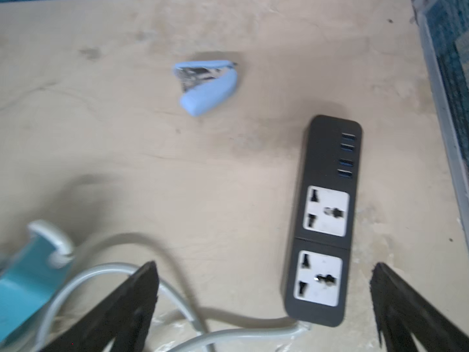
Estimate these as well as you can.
required vertical fingertip shift to the light blue stapler near (206, 86), wrist frame	48 millimeters up
the light blue stapler near (206, 86) offset from the fingertips along pointing direction	154 millimeters
the light blue stapler near (206, 86) lateral offset from jaws	59 millimeters to the left
the black strip near (325, 218) L/R of the jaws	right
